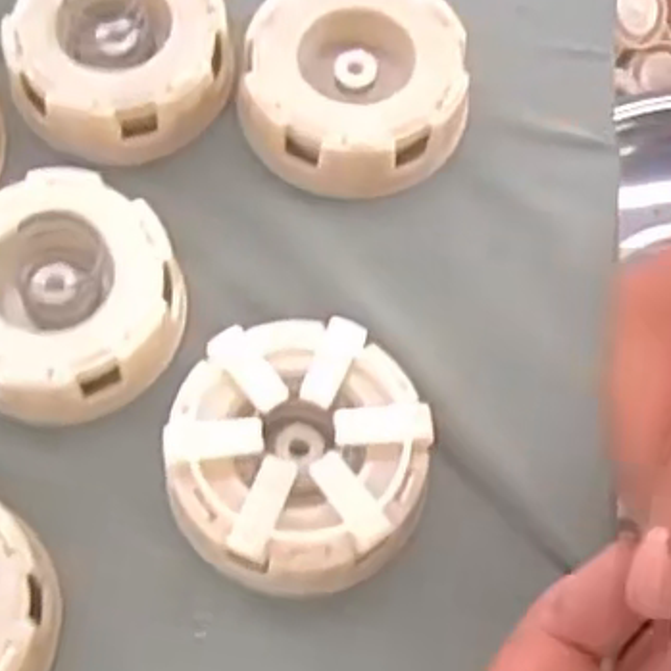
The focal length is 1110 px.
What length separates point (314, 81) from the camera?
30.7 cm

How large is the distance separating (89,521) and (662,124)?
26.52 inches

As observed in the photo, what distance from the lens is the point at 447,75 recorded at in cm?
30.5

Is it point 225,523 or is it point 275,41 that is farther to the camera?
point 275,41

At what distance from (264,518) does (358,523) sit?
21mm

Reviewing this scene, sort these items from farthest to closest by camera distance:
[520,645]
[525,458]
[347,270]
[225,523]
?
[347,270] > [525,458] > [225,523] > [520,645]

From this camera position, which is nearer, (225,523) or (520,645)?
(520,645)

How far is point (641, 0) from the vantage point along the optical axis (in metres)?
0.938

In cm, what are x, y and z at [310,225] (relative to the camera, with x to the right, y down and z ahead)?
(-0.7, -3.0, 30.5)

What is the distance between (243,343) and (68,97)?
0.287ft

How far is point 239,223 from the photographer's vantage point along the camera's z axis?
0.304 meters

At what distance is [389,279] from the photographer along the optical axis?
29.8 centimetres

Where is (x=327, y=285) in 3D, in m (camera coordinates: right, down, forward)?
(-0.002, -0.013, 0.297)

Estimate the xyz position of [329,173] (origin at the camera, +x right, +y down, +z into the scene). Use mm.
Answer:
(-2, -43, 303)

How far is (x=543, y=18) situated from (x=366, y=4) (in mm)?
61

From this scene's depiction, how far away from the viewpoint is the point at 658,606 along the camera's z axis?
0.610 ft

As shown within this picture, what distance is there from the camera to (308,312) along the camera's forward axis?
0.294 metres

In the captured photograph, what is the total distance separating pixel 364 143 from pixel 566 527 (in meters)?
0.111

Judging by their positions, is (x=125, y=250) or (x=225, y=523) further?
(x=125, y=250)

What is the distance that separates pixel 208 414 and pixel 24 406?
0.165 ft

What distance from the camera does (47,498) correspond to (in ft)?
0.863

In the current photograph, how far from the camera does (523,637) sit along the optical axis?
0.693 ft

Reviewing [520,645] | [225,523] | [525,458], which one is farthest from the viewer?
[525,458]
